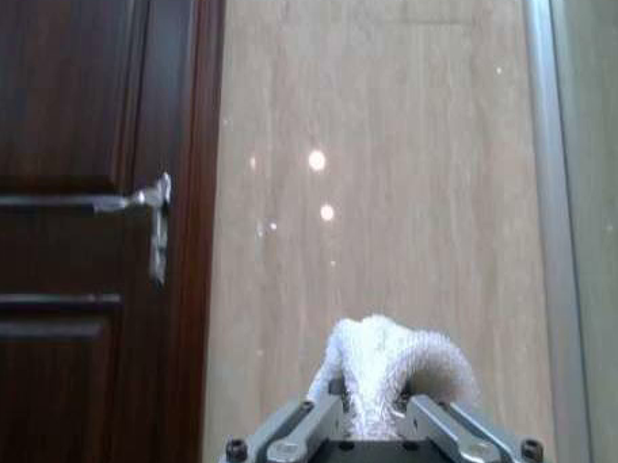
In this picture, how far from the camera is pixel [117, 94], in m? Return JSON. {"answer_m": 0.878}
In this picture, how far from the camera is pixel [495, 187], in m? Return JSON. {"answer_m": 0.673}
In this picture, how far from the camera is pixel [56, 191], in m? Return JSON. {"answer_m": 0.849}
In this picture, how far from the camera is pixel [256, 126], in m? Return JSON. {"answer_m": 0.729}
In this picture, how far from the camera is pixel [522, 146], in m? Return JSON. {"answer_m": 0.682}
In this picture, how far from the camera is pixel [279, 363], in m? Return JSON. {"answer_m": 0.650}
